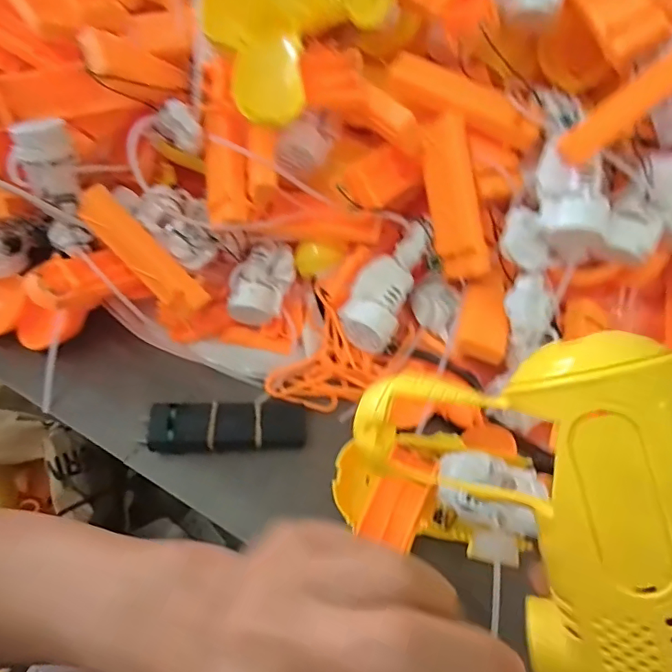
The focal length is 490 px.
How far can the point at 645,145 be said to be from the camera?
33.5cm

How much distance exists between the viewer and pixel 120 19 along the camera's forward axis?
0.382 meters

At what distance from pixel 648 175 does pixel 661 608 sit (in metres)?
0.275

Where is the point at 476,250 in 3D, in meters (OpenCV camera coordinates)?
(0.098, -0.059, 0.340)

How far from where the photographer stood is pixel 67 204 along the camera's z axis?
1.212ft

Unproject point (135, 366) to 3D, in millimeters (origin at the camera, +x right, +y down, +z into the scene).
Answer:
(-162, 25, 398)

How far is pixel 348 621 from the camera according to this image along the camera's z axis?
125 millimetres

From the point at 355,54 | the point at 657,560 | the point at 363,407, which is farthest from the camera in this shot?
the point at 355,54

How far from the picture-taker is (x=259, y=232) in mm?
371

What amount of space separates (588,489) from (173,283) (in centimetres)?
28.8

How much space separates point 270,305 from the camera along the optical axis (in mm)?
382

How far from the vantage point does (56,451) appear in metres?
0.476

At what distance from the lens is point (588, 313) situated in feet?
1.138

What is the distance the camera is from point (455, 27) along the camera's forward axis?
33.1cm

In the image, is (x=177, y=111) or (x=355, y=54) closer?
(x=355, y=54)

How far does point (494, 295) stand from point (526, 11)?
0.631 ft

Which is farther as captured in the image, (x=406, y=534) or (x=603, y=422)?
(x=406, y=534)

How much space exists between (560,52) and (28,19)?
39.0cm

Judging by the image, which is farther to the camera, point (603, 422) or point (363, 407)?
point (363, 407)

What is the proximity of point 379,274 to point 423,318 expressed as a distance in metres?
0.050

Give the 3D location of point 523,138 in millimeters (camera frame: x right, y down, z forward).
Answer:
(130, -137, 340)

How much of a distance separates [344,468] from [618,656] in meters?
0.199

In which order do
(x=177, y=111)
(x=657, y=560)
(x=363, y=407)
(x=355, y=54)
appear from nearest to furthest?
(x=657, y=560) < (x=363, y=407) < (x=355, y=54) < (x=177, y=111)
